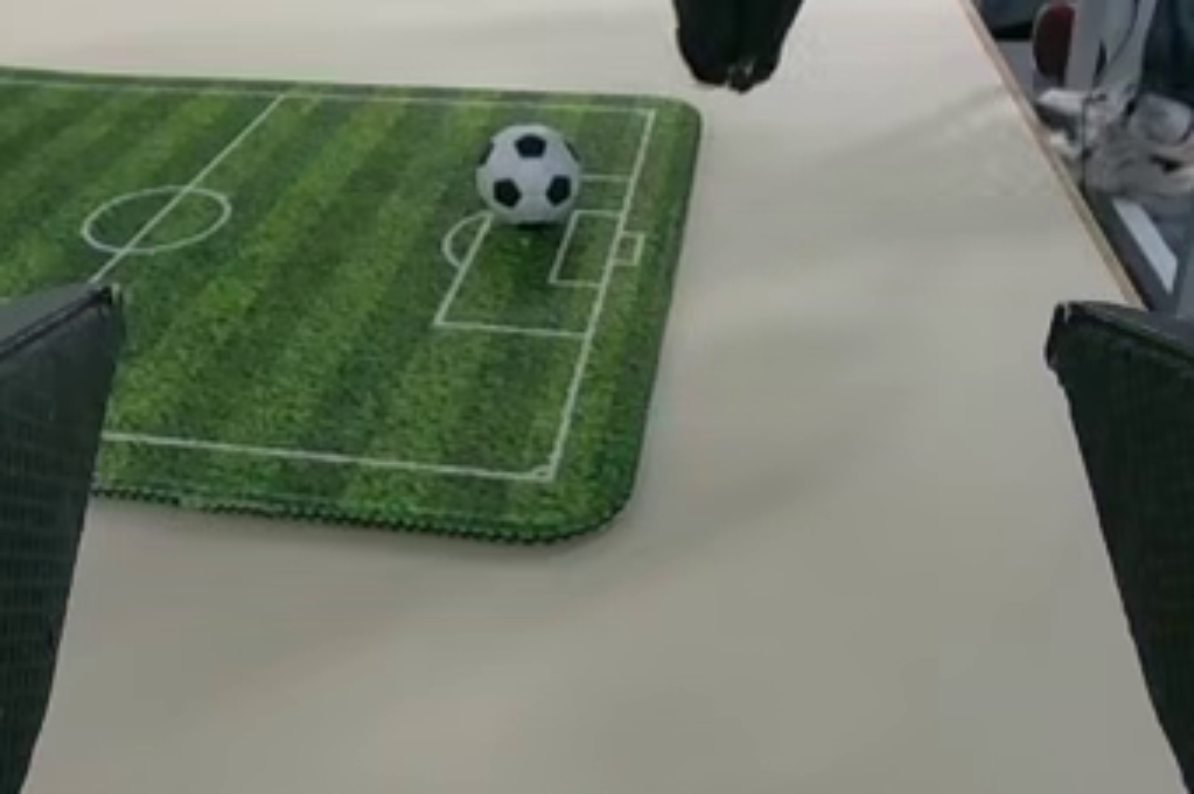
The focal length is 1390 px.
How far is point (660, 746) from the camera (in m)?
0.17
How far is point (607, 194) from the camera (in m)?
0.33
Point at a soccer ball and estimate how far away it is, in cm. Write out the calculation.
Location: (533, 173)
Endpoints: (477, 176), (579, 176)
Apparent size = 579 − 477 = 102 px
Actual size ≈ 2.2 cm
Depth = focal length × actual size / apparent size = 1390 × 2.2 / 102 = 30.0 cm
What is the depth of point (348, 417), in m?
0.24
